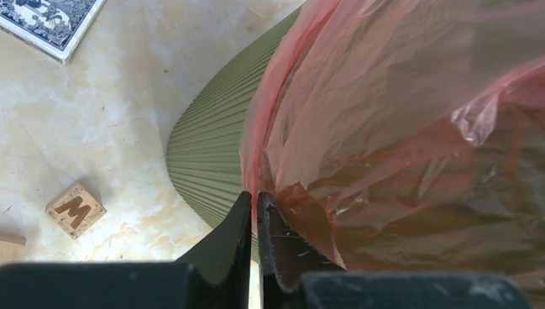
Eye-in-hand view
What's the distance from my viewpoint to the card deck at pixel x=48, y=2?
about 255 millimetres
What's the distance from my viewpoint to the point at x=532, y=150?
about 95 millimetres
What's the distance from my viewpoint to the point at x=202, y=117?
about 267 millimetres
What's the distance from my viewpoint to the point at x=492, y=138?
about 99 millimetres
